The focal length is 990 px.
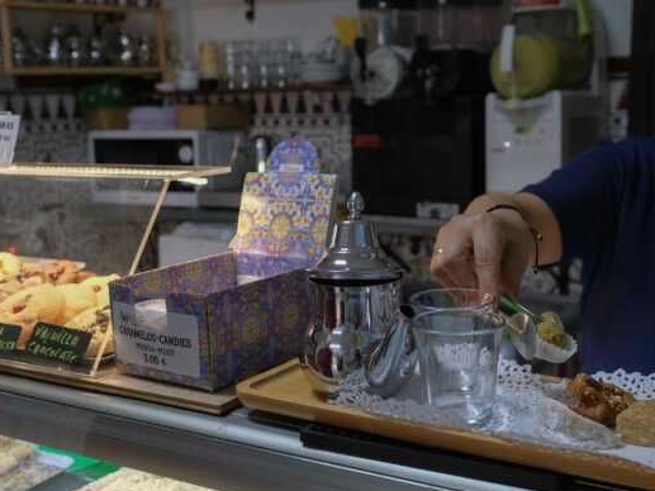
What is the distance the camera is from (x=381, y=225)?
4500 mm

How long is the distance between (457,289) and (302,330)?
0.31 meters

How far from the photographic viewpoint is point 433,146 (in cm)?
434

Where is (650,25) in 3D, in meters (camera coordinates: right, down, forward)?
(1.31, -0.89, 4.05)

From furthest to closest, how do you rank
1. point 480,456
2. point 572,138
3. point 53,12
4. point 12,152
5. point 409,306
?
point 53,12 > point 572,138 > point 12,152 > point 409,306 > point 480,456

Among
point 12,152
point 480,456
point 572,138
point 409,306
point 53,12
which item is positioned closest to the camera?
point 480,456

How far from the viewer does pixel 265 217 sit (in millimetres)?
1605

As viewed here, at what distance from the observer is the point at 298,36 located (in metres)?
5.74

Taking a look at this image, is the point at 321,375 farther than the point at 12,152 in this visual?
No

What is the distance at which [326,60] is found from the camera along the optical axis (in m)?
5.21

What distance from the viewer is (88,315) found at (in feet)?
5.16

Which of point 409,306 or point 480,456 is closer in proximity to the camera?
point 480,456

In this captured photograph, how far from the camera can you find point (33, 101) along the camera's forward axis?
6.01 m

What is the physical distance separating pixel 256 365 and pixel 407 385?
0.84ft

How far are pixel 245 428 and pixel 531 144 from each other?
125 inches

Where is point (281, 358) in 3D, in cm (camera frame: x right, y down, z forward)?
(-7, 17, 143)

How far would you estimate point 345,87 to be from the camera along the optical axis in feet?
16.9

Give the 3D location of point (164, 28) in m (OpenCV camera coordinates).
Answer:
(-1.02, -1.34, 6.21)

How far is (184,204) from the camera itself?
4935 mm

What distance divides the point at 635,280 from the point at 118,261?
1.07m

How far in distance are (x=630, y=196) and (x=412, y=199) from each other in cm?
234

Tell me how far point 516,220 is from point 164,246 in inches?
146
